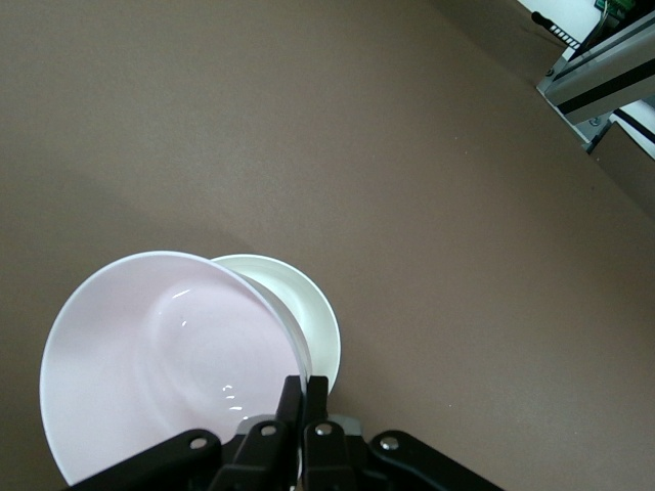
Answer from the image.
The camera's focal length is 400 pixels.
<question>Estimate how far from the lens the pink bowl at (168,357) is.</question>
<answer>about 19.2 cm</answer>
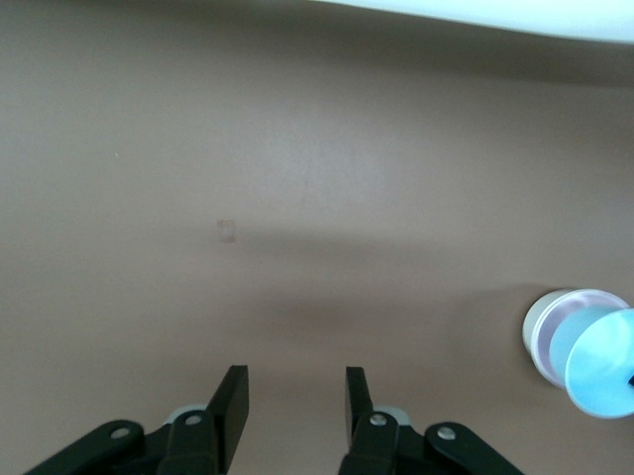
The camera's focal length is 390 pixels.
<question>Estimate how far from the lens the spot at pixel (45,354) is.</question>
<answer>about 49.1 cm</answer>
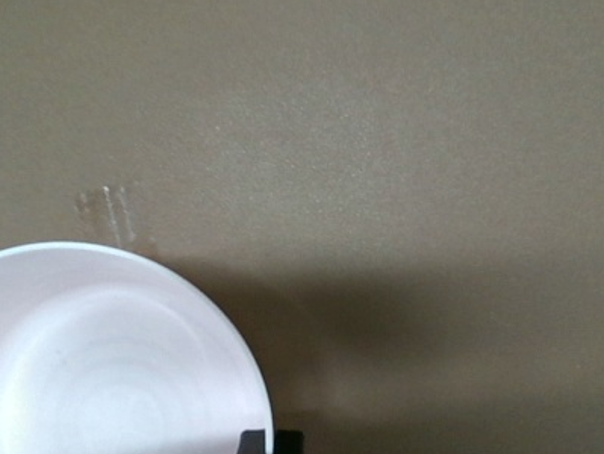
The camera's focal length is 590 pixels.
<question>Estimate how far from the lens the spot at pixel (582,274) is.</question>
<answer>about 18.2 cm</answer>
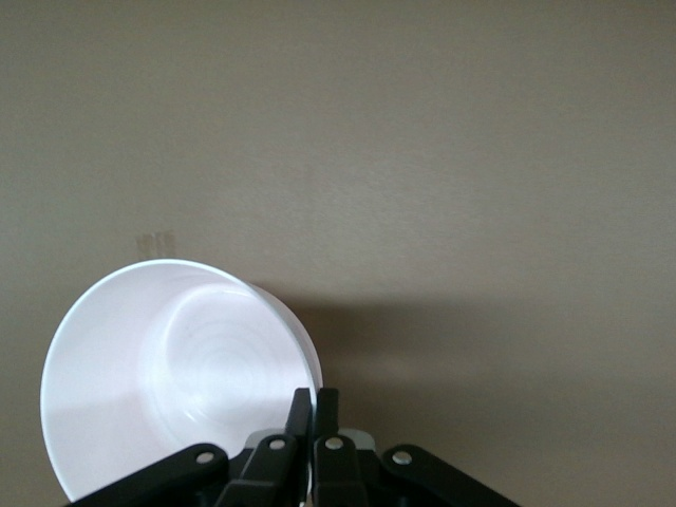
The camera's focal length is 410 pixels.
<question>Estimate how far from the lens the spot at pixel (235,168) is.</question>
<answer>about 24.0 cm</answer>
